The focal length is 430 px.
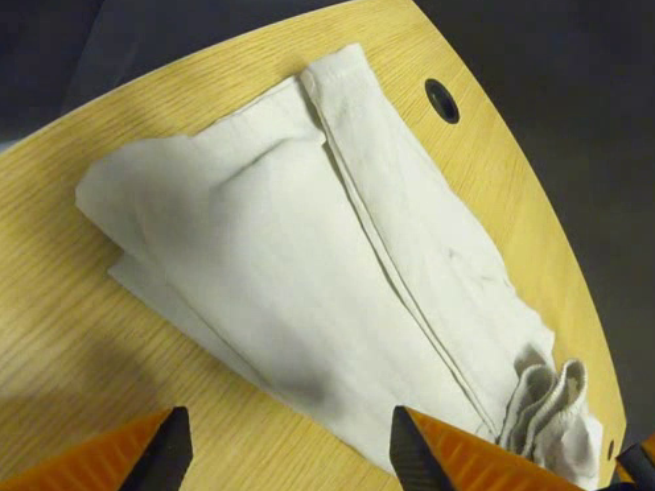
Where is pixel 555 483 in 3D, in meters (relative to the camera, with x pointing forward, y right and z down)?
(0.083, 0.062, 0.071)

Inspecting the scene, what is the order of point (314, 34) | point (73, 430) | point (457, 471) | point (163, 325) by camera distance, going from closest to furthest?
point (457, 471) → point (73, 430) → point (163, 325) → point (314, 34)

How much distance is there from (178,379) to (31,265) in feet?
0.301

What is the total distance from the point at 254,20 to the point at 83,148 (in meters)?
0.317

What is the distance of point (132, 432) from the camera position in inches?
4.55

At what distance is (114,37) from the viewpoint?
346 millimetres

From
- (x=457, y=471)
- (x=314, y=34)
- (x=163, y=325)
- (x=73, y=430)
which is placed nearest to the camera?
(x=457, y=471)

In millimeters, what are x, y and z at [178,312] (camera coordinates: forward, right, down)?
(191, -71, 37)

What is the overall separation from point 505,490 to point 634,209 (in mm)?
499

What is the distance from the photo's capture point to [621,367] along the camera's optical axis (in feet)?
1.975

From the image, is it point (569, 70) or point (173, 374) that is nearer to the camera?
point (173, 374)

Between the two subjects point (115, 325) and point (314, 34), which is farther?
point (314, 34)

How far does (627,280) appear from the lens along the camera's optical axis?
0.507 meters

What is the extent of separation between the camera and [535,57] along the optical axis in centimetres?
36.3

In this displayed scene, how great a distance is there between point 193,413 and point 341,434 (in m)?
0.094

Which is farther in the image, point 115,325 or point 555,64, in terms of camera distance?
point 555,64

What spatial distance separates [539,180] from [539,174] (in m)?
0.030

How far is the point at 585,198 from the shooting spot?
1.518 ft

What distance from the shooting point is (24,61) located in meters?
0.329

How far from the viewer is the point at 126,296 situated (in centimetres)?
17.9

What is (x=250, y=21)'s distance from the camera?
397mm

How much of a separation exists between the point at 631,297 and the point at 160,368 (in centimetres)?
63.9

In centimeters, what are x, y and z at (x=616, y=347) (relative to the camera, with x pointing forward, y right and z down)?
(59.3, 50.7, 20.1)
